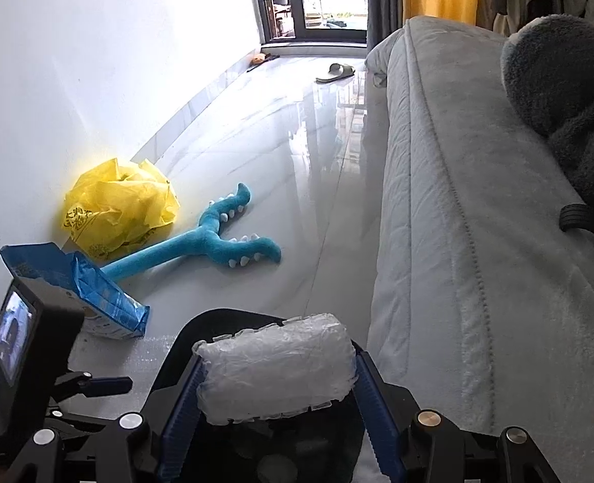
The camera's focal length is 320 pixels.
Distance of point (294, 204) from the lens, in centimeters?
Estimated at 86.0 cm.
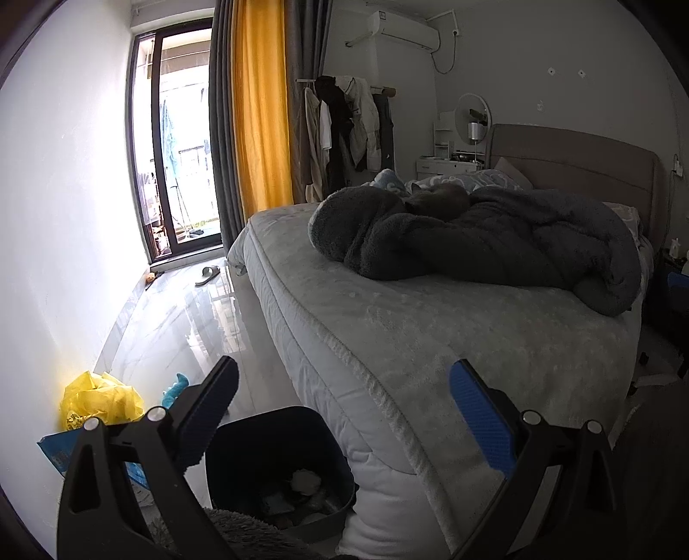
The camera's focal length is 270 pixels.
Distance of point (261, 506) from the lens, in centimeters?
Estimated at 42.8 cm.
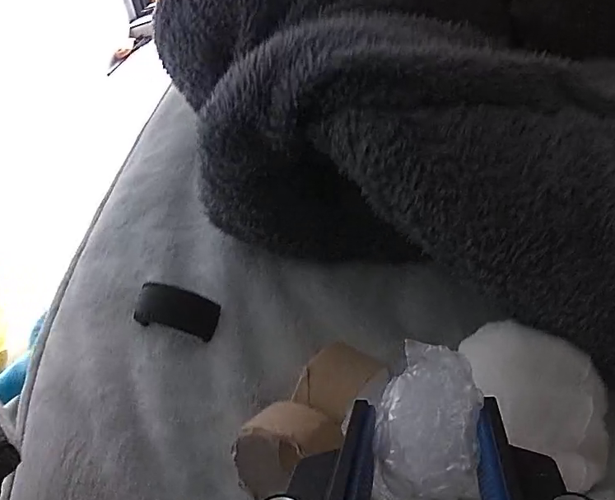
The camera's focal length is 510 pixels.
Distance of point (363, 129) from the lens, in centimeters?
Estimated at 18.5 cm.
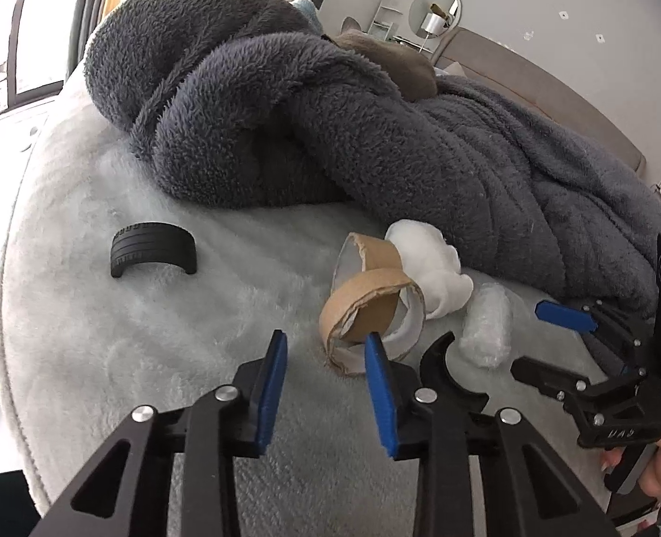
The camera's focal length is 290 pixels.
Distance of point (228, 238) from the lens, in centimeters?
Estimated at 17.3 cm.
